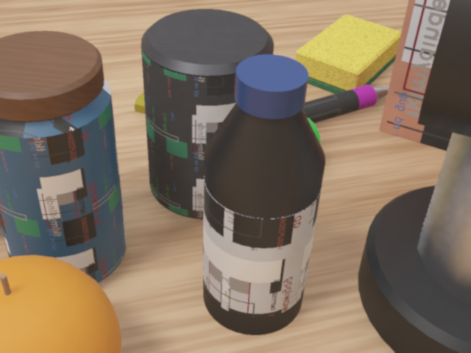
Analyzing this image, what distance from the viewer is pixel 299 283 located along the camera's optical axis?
12.57 inches

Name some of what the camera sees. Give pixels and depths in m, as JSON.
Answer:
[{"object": "sponge", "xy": [349, 54], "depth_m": 0.510}, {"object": "can", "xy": [191, 95], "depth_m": 0.333}]

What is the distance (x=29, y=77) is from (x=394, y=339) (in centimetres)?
21.4

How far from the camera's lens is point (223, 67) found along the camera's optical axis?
0.326 meters

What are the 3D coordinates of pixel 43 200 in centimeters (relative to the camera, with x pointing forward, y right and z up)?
(29.6, -9.0, -1.1)

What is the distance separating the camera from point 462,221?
288 millimetres

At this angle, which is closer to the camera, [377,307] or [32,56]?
[32,56]

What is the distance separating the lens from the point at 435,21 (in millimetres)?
409

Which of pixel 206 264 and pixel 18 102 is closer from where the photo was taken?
pixel 18 102

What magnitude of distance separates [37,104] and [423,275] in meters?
0.203

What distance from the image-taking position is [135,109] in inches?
18.90

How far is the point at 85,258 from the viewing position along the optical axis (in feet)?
1.076

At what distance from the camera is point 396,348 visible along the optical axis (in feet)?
1.043

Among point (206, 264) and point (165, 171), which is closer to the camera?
point (206, 264)

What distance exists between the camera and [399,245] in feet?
1.099

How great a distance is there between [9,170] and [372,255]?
0.186 meters

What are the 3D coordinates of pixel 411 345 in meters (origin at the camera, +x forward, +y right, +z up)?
(0.308, 0.086, -0.082)

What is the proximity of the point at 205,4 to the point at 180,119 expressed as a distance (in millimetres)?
321
